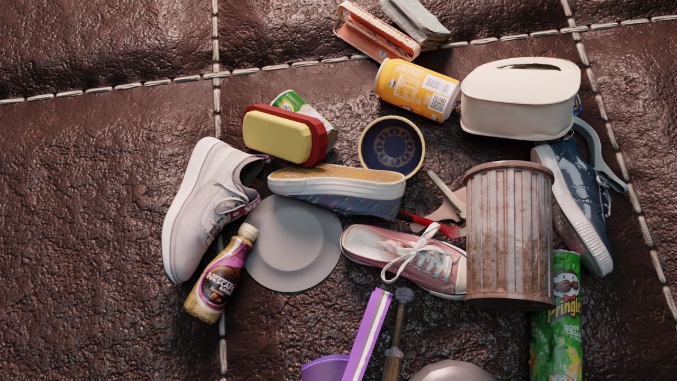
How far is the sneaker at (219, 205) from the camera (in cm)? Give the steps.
Opposite edges: (237, 149), (181, 283)
Actual span parallel to the image plane ≈ 24.1 cm
Apparent span = sqrt((237 - 181)^2 + (283 - 149)^2) = 145 px
Focal length ≈ 490 px
Depth = focal length * actual span / apparent span = 490 * 24.1 / 145 = 81.4 cm
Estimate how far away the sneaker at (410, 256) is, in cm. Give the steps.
Opposite edges: (340, 236), (466, 270)
Actual span parallel to the image plane ≈ 20.4 cm
Apparent span = sqrt((466 - 340)^2 + (270 - 236)^2) = 131 px
Depth = focal length * actual span / apparent span = 490 * 20.4 / 131 = 76.3 cm
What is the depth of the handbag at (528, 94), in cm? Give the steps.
Opposite edges: (460, 88), (579, 88)
Actual span parallel to the image plane ≈ 20.5 cm
Apparent span = 579 - 460 = 119 px
Depth = focal length * actual span / apparent span = 490 * 20.5 / 119 = 84.4 cm
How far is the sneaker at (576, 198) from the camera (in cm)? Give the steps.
Opposite edges: (555, 141), (604, 276)
Actual span parallel to the image plane ≈ 22.8 cm
Apparent span = sqrt((604 - 555)^2 + (276 - 141)^2) = 144 px
Depth = focal length * actual span / apparent span = 490 * 22.8 / 144 = 77.6 cm
